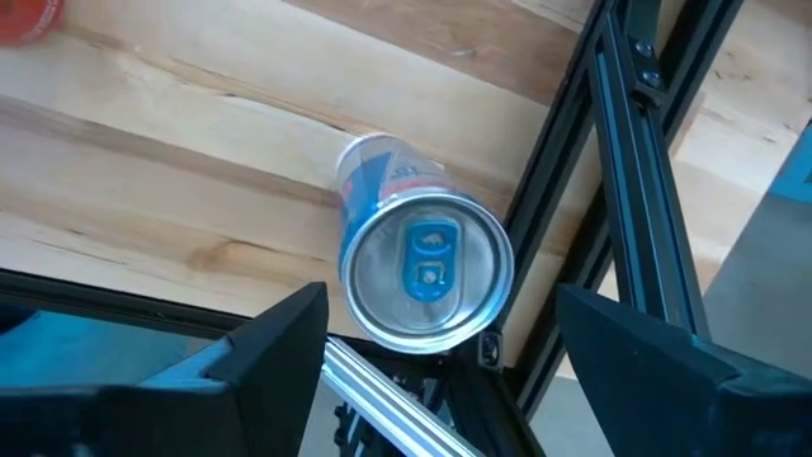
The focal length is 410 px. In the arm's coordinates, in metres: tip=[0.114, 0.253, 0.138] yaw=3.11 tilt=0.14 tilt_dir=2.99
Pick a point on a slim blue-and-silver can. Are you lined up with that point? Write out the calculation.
Slim blue-and-silver can: pixel (426, 253)
Going straight down, the gripper lands at: (440, 270)
Gap right in the picture ≈ -0.005 m
Gap up in the picture ≈ 0.006 m
Picture right, in the arm's axes = (cos(yaw), sin(yaw)) = (cos(3.11), sin(3.11)) = (-1.000, 0.032)
Picture up, in the arm's axes = (-sin(yaw), cos(yaw)) = (-0.032, -1.000)
Move = gap right × picture right + gap up × picture up = -0.005 × (-1.000, 0.032) + 0.006 × (-0.032, -1.000) = (0.005, -0.006) m
New position = tip + move = (0.114, 0.253) + (0.005, -0.006) = (0.119, 0.247) m
Length of the move = √(0.005² + (-0.006)²) = 0.008 m
Lined up (within 0.02 m)? 0.008 < 0.02, so yes
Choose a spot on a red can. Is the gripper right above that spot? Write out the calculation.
Red can: pixel (29, 24)
Going straight down, the gripper lands at: (440, 270)
Gap right in the picture ≈ -0.174 m
Gap up in the picture ≈ 0.075 m
Picture right, in the arm's axes = (cos(yaw), sin(yaw)) = (cos(3.11), sin(3.11)) = (-1.000, 0.032)
Picture up, in the arm's axes = (-sin(yaw), cos(yaw)) = (-0.032, -1.000)
Move = gap right × picture right + gap up × picture up = -0.174 × (-1.000, 0.032) + 0.075 × (-0.032, -1.000) = (0.172, -0.081) m
New position = tip + move = (0.114, 0.253) + (0.172, -0.081) = (0.286, 0.172) m
Length of the move = √(0.172² + (-0.081)²) = 0.190 m
Lined up (within 0.02 m)? 0.190 ≥ 0.02, so no
